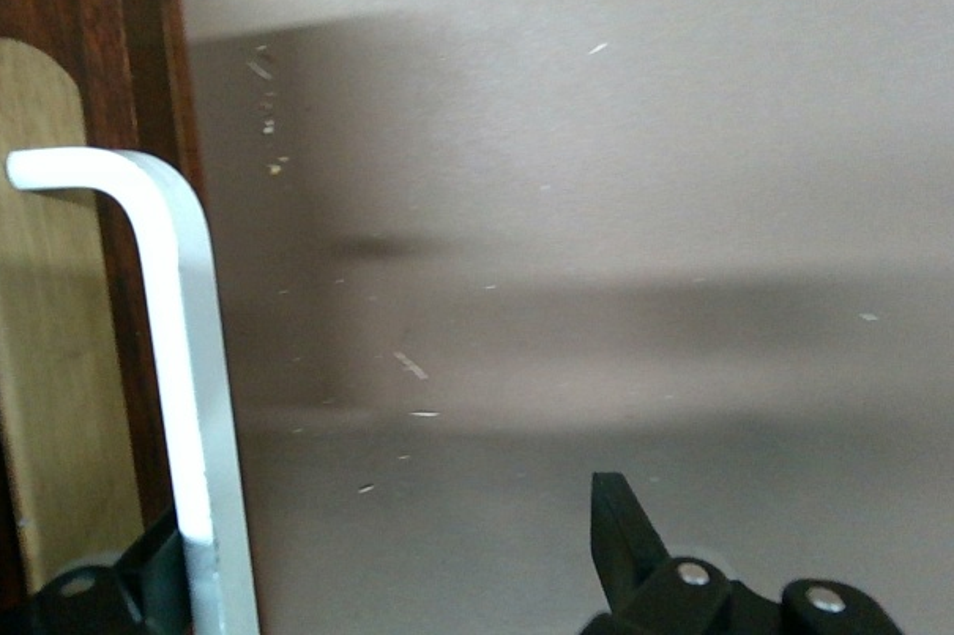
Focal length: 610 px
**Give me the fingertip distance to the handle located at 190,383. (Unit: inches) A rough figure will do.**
3

